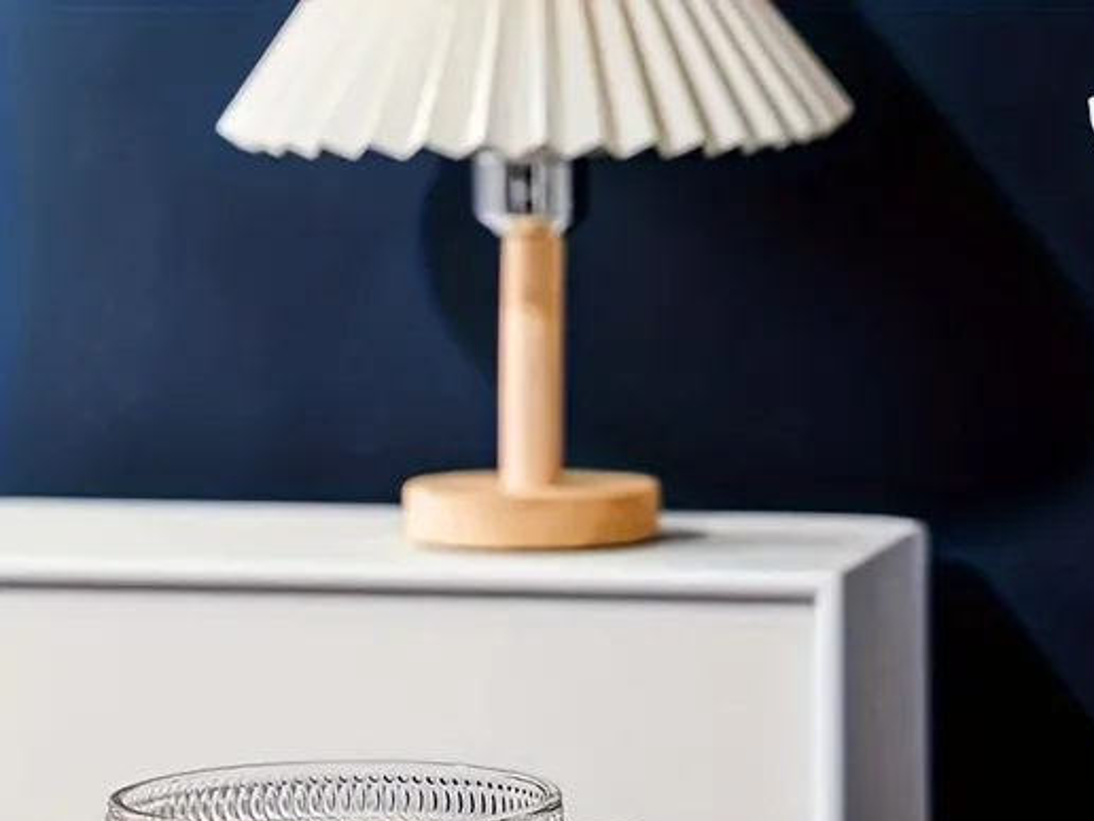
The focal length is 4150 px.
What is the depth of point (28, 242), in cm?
225.8
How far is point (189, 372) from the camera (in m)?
2.251
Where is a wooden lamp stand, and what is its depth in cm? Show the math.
Pixel: (528, 397)
Endpoints: (528, 164), (528, 546)
Size in pixels = 546 - 164 = 382 px
Actual size ≈ 17.9 cm
Distance from the camera = focal length × actual size / size in pixels = 4150 × 17.9 / 382 = 194.5 cm
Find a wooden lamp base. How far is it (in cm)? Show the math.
Pixel: (531, 512)
Endpoints: (403, 512), (658, 510)
Size in pixels = √((658 - 403)² + (512 - 510)²) = 255 px
Actual size ≈ 11.6 cm
Distance from the camera = focal length × actual size / size in pixels = 4150 × 11.6 / 255 = 188.8 cm
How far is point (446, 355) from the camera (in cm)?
222.9
